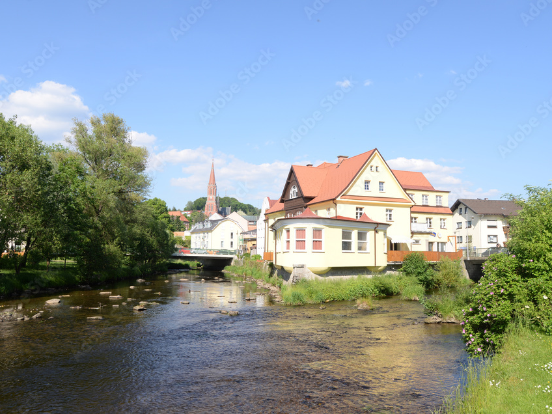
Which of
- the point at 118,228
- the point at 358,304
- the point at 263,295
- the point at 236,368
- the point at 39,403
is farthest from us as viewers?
the point at 118,228

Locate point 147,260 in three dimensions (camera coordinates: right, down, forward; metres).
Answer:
(-16.25, 6.72, 48.01)

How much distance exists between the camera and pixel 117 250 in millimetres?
35764

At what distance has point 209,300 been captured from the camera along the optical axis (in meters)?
26.7

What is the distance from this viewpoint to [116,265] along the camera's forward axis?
121 ft

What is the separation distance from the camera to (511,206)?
5617 centimetres

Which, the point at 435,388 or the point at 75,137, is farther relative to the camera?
the point at 75,137

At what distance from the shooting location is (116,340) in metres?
14.7

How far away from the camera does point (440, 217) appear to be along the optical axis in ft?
145

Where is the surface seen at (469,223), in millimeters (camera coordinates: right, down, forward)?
(27087, 2339, 53399)

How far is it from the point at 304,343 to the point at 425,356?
14.0 feet

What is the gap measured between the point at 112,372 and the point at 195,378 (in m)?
2.53

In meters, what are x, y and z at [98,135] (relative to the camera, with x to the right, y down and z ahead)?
(-20.60, -8.27, 44.09)

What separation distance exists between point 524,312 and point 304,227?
17.4m

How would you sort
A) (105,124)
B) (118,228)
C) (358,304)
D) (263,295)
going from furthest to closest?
(105,124), (118,228), (263,295), (358,304)

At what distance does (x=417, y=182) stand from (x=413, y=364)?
37.2 metres

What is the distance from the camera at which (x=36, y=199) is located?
25387mm

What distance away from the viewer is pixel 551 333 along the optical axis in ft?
32.0

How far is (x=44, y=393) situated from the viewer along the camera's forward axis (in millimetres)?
9481

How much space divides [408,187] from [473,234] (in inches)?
611

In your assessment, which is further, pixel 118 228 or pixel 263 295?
pixel 118 228

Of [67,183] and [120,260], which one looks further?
[120,260]

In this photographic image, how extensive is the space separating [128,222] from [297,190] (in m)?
18.6
